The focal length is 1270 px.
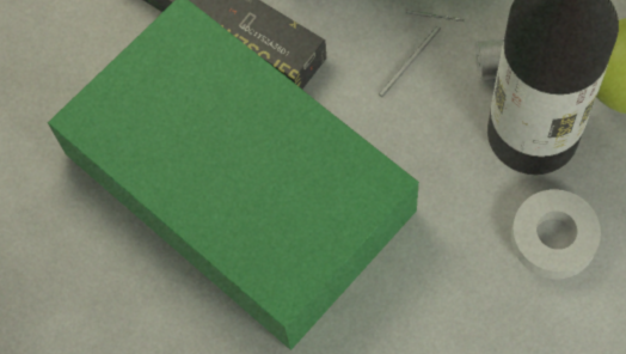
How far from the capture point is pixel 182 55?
1.010 metres

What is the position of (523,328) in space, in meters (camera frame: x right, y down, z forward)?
(0.163, 0.117, 0.981)

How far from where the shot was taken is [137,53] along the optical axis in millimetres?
1012

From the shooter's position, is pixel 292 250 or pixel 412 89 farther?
pixel 412 89

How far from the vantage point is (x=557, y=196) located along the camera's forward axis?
0.999 meters

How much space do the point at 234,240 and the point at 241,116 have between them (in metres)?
0.102

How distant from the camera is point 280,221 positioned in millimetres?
953

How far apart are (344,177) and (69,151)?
227mm

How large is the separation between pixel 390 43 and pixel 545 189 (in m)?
0.183

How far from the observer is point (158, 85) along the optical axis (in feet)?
3.283

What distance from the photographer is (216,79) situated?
100.0 cm

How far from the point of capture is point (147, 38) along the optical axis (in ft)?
3.336

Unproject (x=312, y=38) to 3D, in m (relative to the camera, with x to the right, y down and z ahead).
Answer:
(-0.001, -0.114, 1.045)

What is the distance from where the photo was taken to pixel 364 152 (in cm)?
97.1

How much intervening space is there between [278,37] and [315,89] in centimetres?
5.5
